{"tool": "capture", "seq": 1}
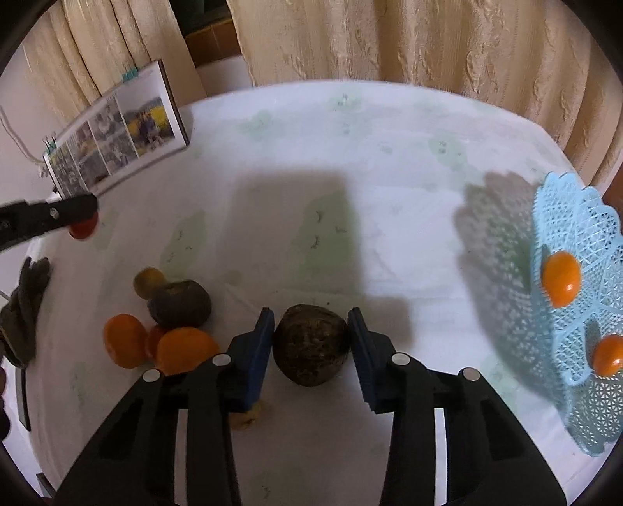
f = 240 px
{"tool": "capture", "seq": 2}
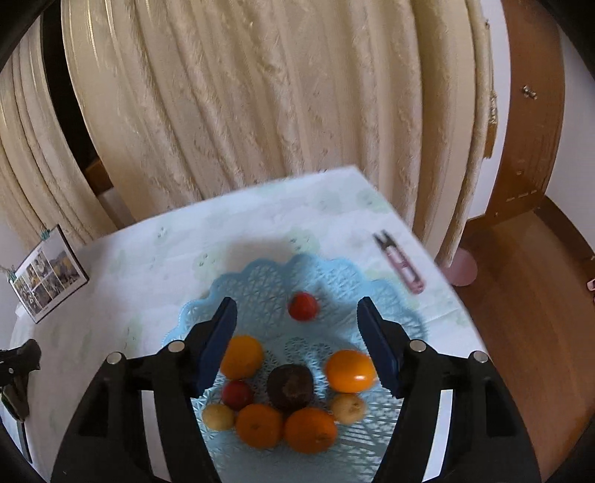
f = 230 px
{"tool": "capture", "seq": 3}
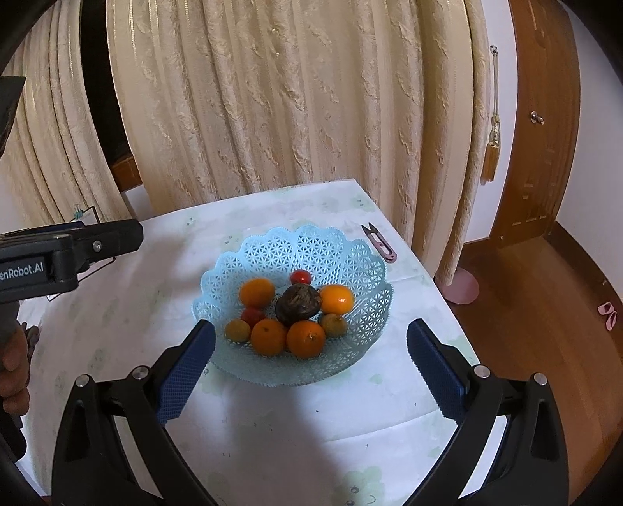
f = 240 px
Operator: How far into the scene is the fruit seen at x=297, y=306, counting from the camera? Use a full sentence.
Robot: From the viewpoint of this photo, the fruit seen at x=297, y=306 is 235 millimetres away.
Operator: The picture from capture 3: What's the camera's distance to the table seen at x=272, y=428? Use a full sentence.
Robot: Relative to the camera, the table seen at x=272, y=428 sits at a depth of 181 millimetres.
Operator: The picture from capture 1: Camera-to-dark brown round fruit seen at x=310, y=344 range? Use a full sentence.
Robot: Relative to the camera, the dark brown round fruit seen at x=310, y=344 sits at a depth of 104 millimetres.
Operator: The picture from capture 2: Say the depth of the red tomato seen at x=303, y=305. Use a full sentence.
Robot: The red tomato seen at x=303, y=305 is at a depth of 200 millimetres.
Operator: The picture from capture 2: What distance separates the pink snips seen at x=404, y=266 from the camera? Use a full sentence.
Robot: The camera is separated from the pink snips seen at x=404, y=266 by 241 millimetres.
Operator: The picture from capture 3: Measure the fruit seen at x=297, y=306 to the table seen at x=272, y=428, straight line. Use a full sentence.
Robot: The fruit seen at x=297, y=306 and the table seen at x=272, y=428 sit about 127 millimetres from each other.
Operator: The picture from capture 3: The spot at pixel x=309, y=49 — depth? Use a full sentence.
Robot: The z-distance from the camera to the spot at pixel x=309, y=49 is 498 millimetres.
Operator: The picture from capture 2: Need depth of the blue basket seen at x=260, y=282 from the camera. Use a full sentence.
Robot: The range from the camera to the blue basket seen at x=260, y=282 is 211 millimetres.
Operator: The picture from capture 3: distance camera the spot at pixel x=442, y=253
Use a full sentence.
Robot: From the lens, the spot at pixel x=442, y=253 is about 931 millimetres away.
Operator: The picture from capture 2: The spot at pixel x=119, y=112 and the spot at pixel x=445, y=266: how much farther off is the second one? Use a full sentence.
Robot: The difference in camera distance, the spot at pixel x=445, y=266 minus the spot at pixel x=119, y=112, is 524 millimetres.
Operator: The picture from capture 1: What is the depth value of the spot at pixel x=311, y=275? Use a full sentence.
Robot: The estimated depth of the spot at pixel x=311, y=275 from the camera is 151 millimetres.
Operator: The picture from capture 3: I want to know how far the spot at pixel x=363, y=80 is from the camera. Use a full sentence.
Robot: The camera sees the spot at pixel x=363, y=80 at a depth of 525 millimetres.
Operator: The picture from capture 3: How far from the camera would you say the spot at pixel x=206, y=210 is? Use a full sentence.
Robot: The camera is separated from the spot at pixel x=206, y=210 by 512 millimetres.
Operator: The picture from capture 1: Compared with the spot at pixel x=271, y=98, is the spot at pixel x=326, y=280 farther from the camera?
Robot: No
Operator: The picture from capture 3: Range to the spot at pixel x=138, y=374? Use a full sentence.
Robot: The camera's distance to the spot at pixel x=138, y=374 comes out to 60 millimetres.
